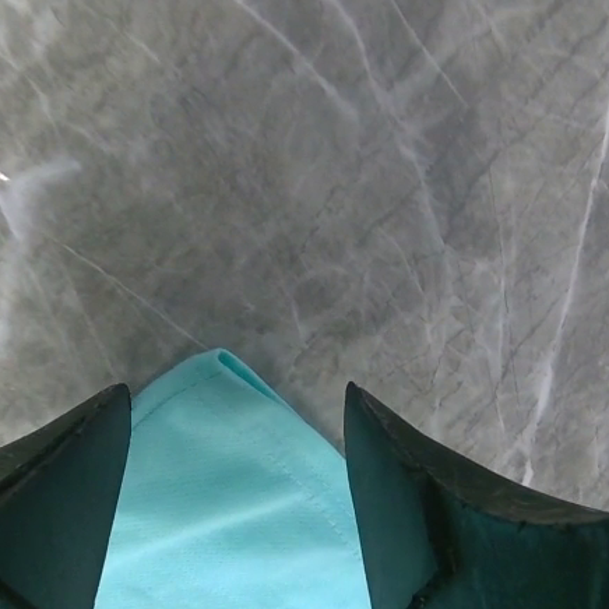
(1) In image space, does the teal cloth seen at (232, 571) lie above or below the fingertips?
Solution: below
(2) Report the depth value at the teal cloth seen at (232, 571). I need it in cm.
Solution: 18.6 centimetres
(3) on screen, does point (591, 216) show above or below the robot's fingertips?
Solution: above
